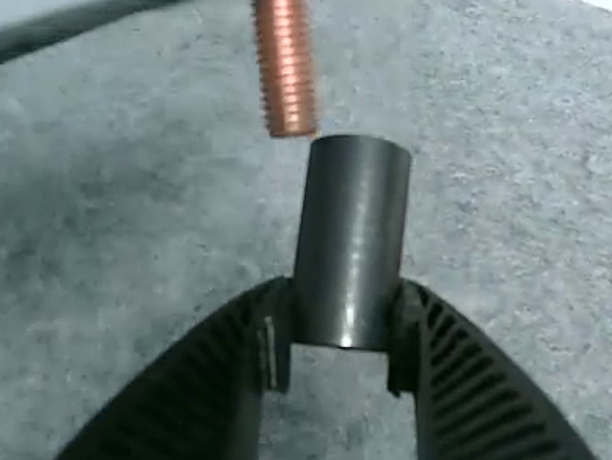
Compute the real length of the dark sleeve. Tell me briefly.
Answer: Approximately 3.9 cm.
Quick check: width of the dark sleeve? Tell me briefly.
Answer: Looks like 2.0 cm.
